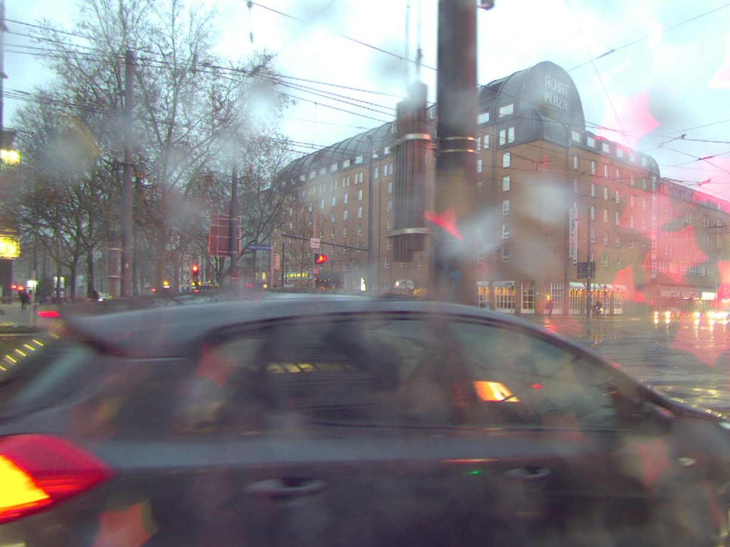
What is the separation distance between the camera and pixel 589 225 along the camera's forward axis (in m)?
76.8

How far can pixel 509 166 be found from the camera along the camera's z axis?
7067 cm

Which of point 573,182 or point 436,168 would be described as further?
point 573,182

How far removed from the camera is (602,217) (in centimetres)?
7771

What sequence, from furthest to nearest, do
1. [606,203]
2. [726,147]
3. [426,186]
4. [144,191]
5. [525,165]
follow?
[606,203] > [525,165] > [144,191] > [726,147] > [426,186]

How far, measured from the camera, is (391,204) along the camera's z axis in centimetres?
608

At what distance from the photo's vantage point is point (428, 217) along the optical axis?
6.17 meters

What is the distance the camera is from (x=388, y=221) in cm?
608

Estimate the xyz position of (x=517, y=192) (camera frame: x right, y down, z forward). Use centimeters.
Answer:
(1785, -910, 7000)

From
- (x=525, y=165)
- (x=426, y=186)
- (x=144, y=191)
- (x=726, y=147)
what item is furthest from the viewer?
(x=525, y=165)

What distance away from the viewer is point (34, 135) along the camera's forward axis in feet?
95.3

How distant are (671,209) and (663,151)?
3.37ft

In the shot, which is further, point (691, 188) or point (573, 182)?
point (573, 182)

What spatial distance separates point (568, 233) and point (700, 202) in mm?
62682

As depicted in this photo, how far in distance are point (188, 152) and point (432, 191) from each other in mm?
29672

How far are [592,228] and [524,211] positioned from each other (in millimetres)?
12768

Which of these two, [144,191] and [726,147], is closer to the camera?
[726,147]

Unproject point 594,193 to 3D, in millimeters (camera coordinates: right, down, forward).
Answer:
(29243, -9770, 76408)

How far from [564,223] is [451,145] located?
68.9 metres

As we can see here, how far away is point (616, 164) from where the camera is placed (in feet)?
264

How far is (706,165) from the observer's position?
35.3 feet

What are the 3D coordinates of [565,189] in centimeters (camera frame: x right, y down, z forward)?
(2379, -954, 7117)

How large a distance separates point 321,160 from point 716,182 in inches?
510
